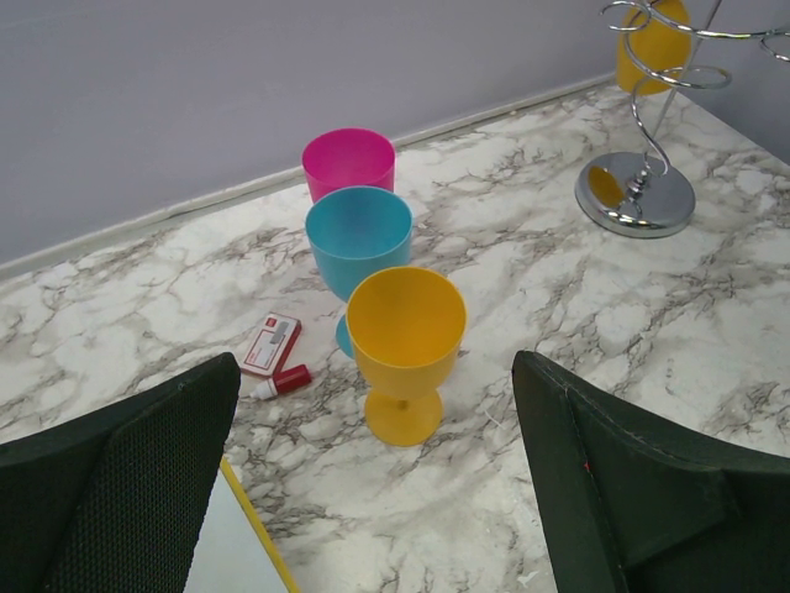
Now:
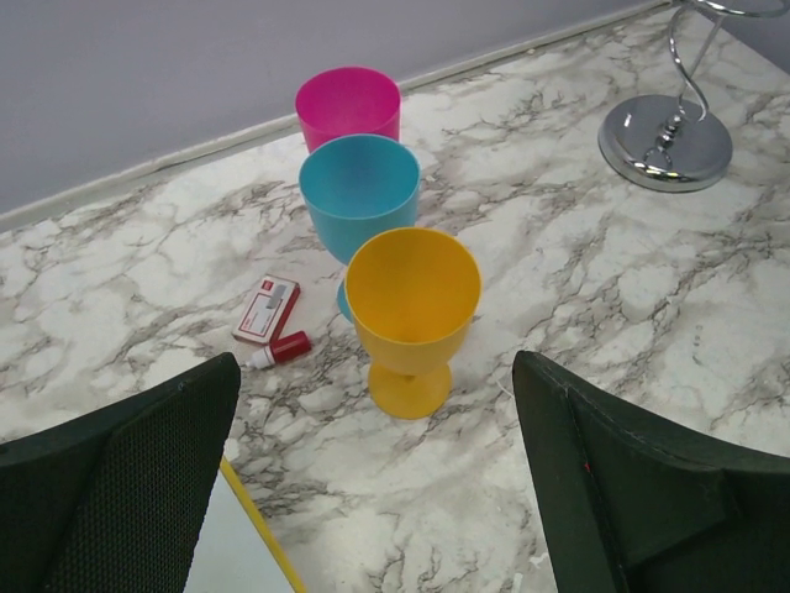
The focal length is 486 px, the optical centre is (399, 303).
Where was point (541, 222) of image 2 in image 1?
[524, 266]
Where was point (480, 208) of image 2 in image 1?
[468, 252]
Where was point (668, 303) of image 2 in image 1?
[641, 338]
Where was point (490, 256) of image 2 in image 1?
[477, 296]
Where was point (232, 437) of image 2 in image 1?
[236, 462]
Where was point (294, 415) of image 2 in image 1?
[295, 443]
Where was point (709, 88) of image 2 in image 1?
[672, 146]
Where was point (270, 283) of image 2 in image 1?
[274, 320]
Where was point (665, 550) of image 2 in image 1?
on the gripper
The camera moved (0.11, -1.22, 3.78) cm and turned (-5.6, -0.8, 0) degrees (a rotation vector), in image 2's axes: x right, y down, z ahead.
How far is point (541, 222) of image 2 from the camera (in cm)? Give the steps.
In image 1: (524, 266)
Lens distortion: small
Without the rotation = (524, 266) rotated by (5.6, 0.8, 0) degrees = (533, 217)
Disparity in x = 533 − 541 = -8 px, too small to triangulate
Estimated depth ≈ 52.1 cm
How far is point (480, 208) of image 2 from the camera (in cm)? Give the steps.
In image 1: (468, 252)
Lens distortion: small
Without the rotation = (468, 252) rotated by (5.6, 0.8, 0) degrees = (476, 203)
Disparity in y = 203 − 208 = -5 px, too small to triangulate
Estimated depth ≈ 53.3 cm
